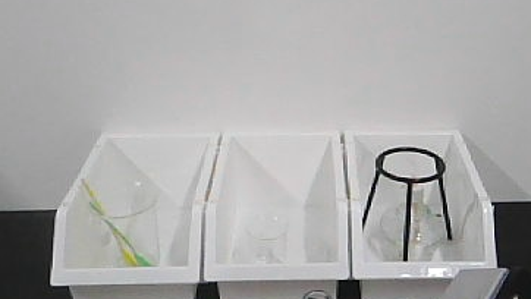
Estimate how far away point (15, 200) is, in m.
0.987
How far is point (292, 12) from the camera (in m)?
0.886
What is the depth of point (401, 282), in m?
0.780
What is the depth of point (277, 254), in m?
0.880
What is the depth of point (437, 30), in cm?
89.5
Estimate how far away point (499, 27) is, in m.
0.897
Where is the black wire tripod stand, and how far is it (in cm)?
(411, 166), 95.8 cm
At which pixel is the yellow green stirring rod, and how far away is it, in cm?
(132, 255), 86.4 cm
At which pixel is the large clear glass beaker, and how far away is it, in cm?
(128, 208), 96.0 cm
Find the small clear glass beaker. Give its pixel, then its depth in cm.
(270, 232), 91.7 cm
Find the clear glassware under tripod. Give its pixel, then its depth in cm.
(383, 233), 92.0 cm
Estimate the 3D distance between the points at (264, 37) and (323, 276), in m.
0.309
